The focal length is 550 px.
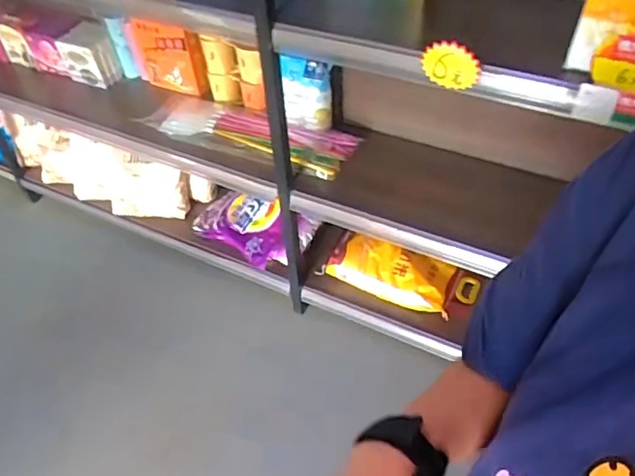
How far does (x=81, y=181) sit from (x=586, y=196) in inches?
71.60

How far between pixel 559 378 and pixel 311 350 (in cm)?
129.5

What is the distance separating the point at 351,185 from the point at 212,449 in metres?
0.789

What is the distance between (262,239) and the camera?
156.1 cm

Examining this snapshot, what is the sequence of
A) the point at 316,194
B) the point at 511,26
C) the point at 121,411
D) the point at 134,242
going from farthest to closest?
the point at 134,242 > the point at 121,411 > the point at 316,194 > the point at 511,26

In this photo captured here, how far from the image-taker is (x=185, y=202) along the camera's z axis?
1.750m

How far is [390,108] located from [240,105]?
1.477ft

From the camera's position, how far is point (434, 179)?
133.5 centimetres

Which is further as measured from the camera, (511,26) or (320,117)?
(320,117)

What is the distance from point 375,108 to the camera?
134.6 cm

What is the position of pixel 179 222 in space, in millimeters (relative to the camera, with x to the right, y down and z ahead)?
(-440, -49, 1742)

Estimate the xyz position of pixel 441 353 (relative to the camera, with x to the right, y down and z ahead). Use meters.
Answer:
(0.326, 0.303, 1.438)

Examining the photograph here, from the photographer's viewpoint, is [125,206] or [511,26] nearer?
[511,26]

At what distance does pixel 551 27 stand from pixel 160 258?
3.878 feet

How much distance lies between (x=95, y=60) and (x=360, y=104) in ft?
2.807

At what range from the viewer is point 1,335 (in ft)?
4.797

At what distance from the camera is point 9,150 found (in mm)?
1864

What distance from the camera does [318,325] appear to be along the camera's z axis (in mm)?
1553

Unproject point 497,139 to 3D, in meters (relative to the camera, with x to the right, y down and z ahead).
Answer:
(0.395, -0.217, 1.202)

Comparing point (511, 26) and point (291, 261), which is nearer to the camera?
point (511, 26)

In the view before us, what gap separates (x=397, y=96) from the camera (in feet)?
3.879

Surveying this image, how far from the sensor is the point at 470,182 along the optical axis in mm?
1319

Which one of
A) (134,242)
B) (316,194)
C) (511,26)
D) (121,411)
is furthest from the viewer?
(134,242)
